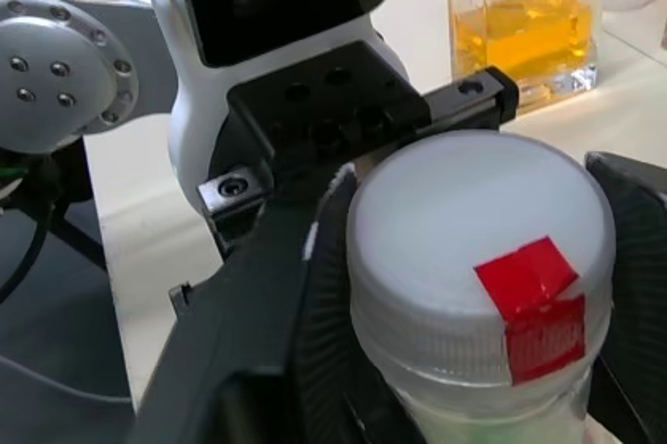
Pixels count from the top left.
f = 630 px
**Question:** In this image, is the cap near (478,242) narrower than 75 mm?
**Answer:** yes

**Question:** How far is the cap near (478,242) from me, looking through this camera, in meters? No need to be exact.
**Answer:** Close to 0.08 m.

